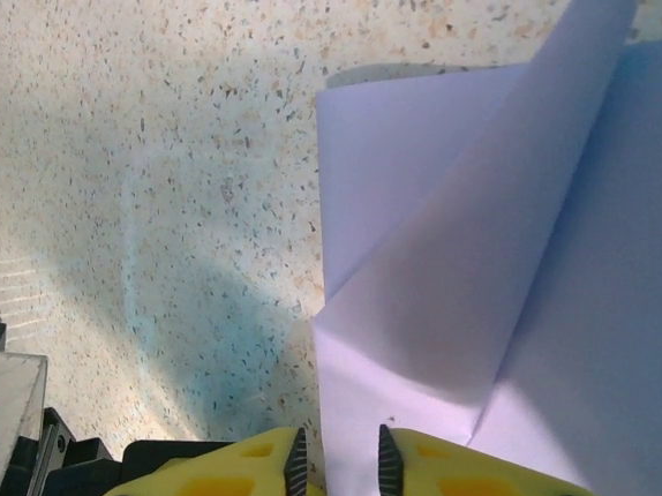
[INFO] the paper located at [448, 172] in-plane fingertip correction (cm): right by 2 and up by 5
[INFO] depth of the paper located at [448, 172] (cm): 10
